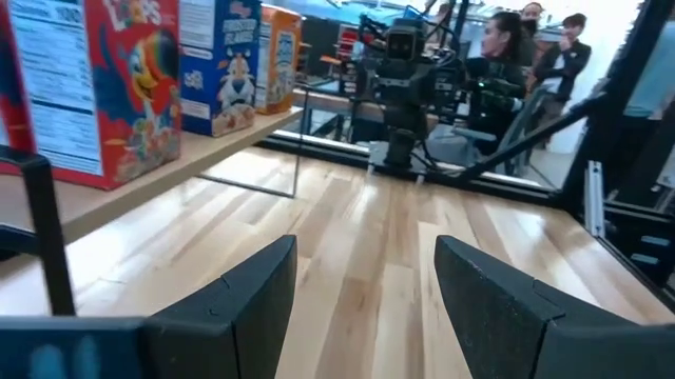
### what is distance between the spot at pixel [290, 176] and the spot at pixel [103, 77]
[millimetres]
481 millimetres

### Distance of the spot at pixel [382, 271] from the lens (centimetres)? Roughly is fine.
41 centimetres

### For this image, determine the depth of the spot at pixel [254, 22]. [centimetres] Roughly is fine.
32 centimetres

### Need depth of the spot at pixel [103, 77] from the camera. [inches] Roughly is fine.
7 inches

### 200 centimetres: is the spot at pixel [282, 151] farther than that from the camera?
No

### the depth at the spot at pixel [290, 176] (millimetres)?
647 millimetres

